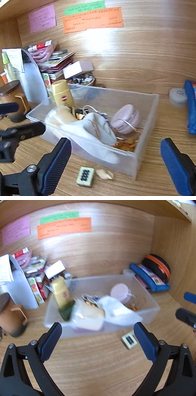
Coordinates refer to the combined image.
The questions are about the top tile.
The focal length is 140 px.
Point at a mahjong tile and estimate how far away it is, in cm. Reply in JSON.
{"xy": [85, 177], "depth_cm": 21.1}
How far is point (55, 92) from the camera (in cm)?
32.2
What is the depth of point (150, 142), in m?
0.284
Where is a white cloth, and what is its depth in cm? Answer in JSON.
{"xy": [94, 128], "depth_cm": 23.6}
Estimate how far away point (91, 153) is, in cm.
22.6
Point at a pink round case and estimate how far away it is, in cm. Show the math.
Pixel: (126, 118)
Edges: (115, 131), (137, 109)
Size in the image = √((137 − 115)² + (131 − 109)²) = 31 px
Physical size ≈ 6.3 cm
Distance from the camera = focal length × physical size ÷ size in the image = 140 × 6.3 ÷ 31 = 28.5 cm
